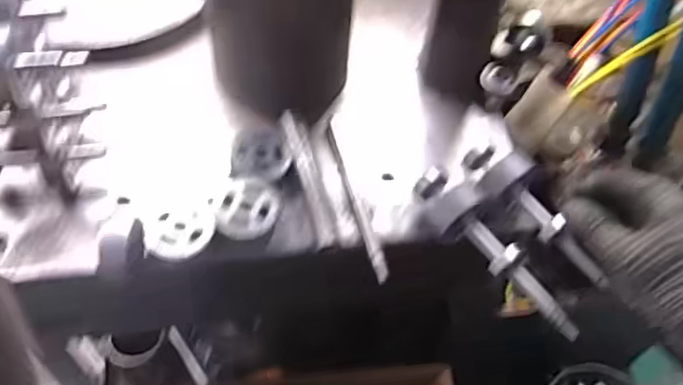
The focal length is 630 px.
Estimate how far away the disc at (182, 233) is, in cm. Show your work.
Edge pixels: (143, 229), (215, 229)
Real span ~ 5.6 cm
Span in the image = 215 - 143 = 72 px
Distance = focal length * real span / span in the image = 630 * 5.6 / 72 = 49.0 cm
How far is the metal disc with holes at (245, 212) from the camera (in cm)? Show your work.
Edge pixels: (210, 203), (281, 203)
Real span ~ 5.7 cm
Span in the image = 281 - 210 = 71 px
Distance = focal length * real span / span in the image = 630 * 5.7 / 71 = 50.6 cm
